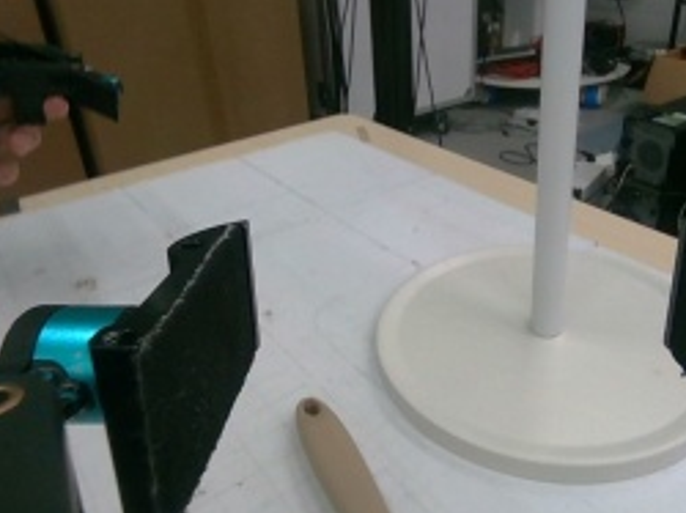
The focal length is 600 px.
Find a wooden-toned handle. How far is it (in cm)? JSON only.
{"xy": [330, 448], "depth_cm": 28.0}
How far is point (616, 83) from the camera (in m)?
3.034
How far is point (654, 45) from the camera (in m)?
3.168
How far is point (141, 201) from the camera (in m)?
0.593
